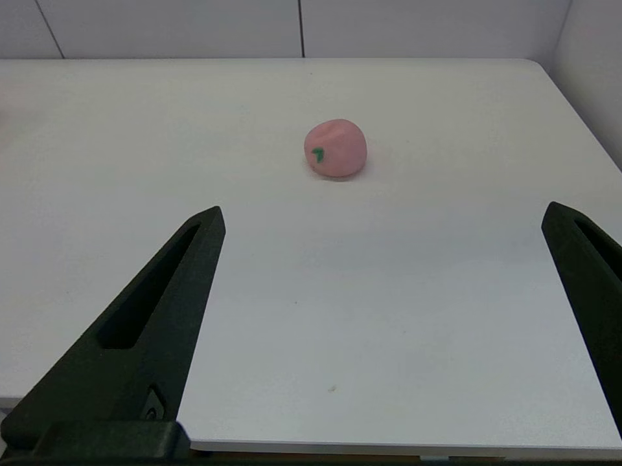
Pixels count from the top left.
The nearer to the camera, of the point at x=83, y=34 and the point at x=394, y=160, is the point at x=394, y=160.
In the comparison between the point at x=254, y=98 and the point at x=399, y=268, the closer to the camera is the point at x=399, y=268.
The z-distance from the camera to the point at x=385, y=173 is 43.0 cm.
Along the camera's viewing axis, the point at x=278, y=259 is 34.7 cm out.
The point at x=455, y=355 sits 26.9 cm from the camera.
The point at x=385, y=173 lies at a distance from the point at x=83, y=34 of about 58.0 cm.
